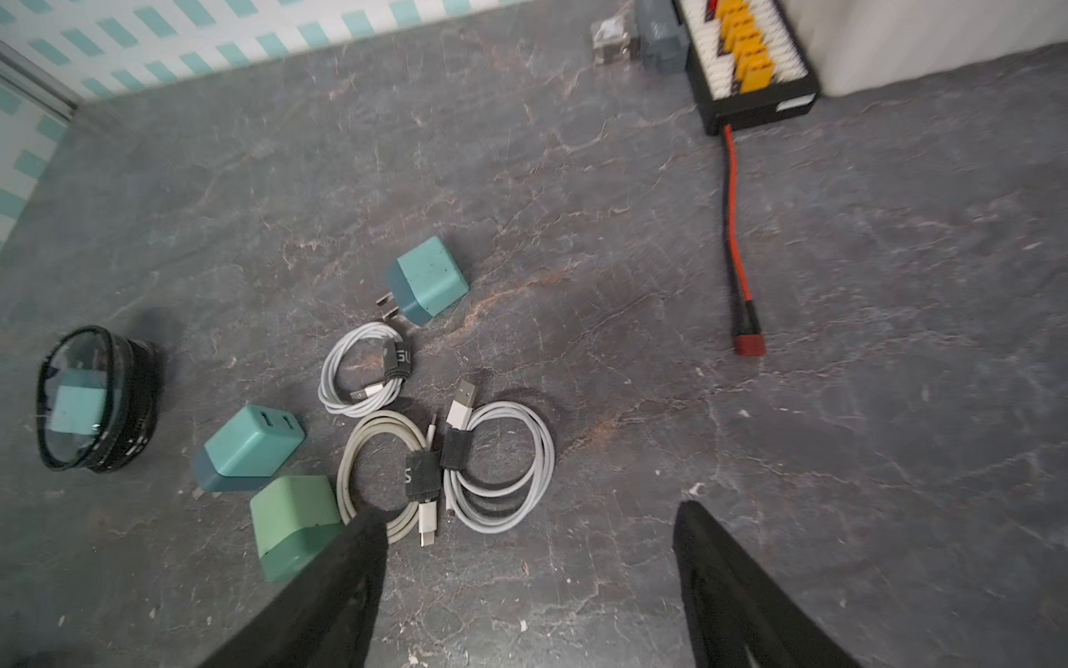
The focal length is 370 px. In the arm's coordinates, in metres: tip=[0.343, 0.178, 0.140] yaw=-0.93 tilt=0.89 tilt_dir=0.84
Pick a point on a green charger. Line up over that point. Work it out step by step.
Green charger: pixel (295, 519)
Going straight down, the gripper lands at: (580, 514)
Error right in the picture ≈ -0.153 m
Error up in the picture ≈ -0.004 m
Picture right, in the arm's axes = (cos(yaw), sin(yaw)) = (cos(-0.93), sin(-0.93)) = (0.598, -0.802)
Picture up, in the arm's axes = (-sin(yaw), cos(yaw)) = (0.802, 0.598)
Move = error right * picture right + error up * picture up = -0.153 * (0.598, -0.802) + (-0.004) * (0.802, 0.598) = (-0.095, 0.120) m
New position = tip + move = (0.343, 0.178) + (-0.095, 0.120) = (0.248, 0.298) m
Distance to move = sqrt((-0.095)^2 + 0.120^2) = 0.153 m
Already lined up (within 0.02 m)? 0.153 >= 0.02, so no
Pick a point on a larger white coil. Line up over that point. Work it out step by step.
Larger white coil: pixel (501, 465)
Going straight down, the gripper lands at: (580, 514)
Error right in the picture ≈ -0.046 m
Error up in the picture ≈ 0.023 m
Picture right, in the arm's axes = (cos(yaw), sin(yaw)) = (cos(-0.93), sin(-0.93)) = (0.598, -0.802)
Picture up, in the arm's axes = (-sin(yaw), cos(yaw)) = (0.802, 0.598)
Move = error right * picture right + error up * picture up = -0.046 * (0.598, -0.802) + 0.023 * (0.802, 0.598) = (-0.009, 0.051) m
New position = tip + move = (0.343, 0.178) + (-0.009, 0.051) = (0.334, 0.229) m
Distance to move = sqrt((-0.009)^2 + 0.051^2) = 0.052 m
Already lined up (within 0.02 m)? 0.052 >= 0.02, so no
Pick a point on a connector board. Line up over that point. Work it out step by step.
Connector board: pixel (752, 63)
Going straight down, the gripper lands at: (580, 514)
Error right in the picture ≈ 0.130 m
Error up in the picture ≈ 0.255 m
Picture right, in the arm's axes = (cos(yaw), sin(yaw)) = (cos(-0.93), sin(-0.93)) = (0.598, -0.802)
Picture up, in the arm's axes = (-sin(yaw), cos(yaw)) = (0.802, 0.598)
Move = error right * picture right + error up * picture up = 0.130 * (0.598, -0.802) + 0.255 * (0.802, 0.598) = (0.282, 0.048) m
New position = tip + move = (0.343, 0.178) + (0.282, 0.048) = (0.625, 0.226) m
Distance to move = sqrt(0.282^2 + 0.048^2) = 0.286 m
Already lined up (within 0.02 m)? 0.286 >= 0.02, so no
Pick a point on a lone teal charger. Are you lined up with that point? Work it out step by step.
Lone teal charger: pixel (428, 281)
Going straight down, the gripper lands at: (580, 514)
Error right in the picture ≈ -0.091 m
Error up in the picture ≈ 0.130 m
Picture right, in the arm's axes = (cos(yaw), sin(yaw)) = (cos(-0.93), sin(-0.93)) = (0.598, -0.802)
Picture up, in the arm's axes = (-sin(yaw), cos(yaw)) = (0.802, 0.598)
Move = error right * picture right + error up * picture up = -0.091 * (0.598, -0.802) + 0.130 * (0.802, 0.598) = (0.050, 0.151) m
New position = tip + move = (0.343, 0.178) + (0.050, 0.151) = (0.393, 0.329) m
Distance to move = sqrt(0.050^2 + 0.151^2) = 0.159 m
Lined up (within 0.02 m)? 0.159 >= 0.02, so no
